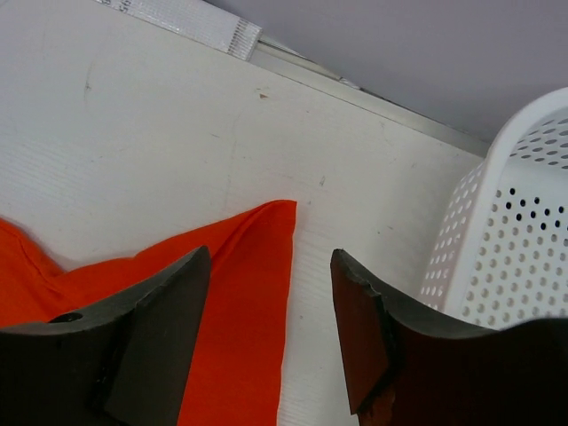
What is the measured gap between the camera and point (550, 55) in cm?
20.5

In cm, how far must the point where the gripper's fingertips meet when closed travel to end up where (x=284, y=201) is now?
11.5

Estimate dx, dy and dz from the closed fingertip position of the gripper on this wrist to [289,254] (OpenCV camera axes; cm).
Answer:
(1.0, 1.0, 10.8)

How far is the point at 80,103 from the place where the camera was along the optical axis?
261mm

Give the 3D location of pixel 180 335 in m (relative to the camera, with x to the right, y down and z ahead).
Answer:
(-0.031, 0.035, 0.105)

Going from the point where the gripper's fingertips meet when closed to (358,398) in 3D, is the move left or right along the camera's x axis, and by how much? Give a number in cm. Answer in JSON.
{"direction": "right", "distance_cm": 2.7}

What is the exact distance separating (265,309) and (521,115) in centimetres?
19.9

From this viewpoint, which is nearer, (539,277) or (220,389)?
(220,389)

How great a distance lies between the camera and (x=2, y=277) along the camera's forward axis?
242 mm

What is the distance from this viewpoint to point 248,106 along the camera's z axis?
0.269 m

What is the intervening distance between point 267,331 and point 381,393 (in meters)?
0.185

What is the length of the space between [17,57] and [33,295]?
179 mm

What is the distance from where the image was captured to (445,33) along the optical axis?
0.722ft

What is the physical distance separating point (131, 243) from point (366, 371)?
212 millimetres

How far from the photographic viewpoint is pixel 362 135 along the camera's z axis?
0.893 feet

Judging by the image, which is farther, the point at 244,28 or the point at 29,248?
the point at 244,28

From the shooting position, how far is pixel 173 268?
11.6 cm

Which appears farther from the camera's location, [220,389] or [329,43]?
[329,43]

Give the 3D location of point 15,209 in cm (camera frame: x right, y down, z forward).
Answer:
(-19.5, -0.7, 25.0)

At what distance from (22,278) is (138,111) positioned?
0.476 ft

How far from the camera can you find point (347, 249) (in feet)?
0.860

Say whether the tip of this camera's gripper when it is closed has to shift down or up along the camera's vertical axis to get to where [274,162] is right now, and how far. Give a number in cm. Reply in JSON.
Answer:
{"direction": "up", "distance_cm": 5.9}

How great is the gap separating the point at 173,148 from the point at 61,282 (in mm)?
123

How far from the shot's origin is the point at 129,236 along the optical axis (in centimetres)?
25.3

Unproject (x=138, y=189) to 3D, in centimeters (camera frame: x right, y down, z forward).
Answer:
(-10.8, -2.1, 25.7)
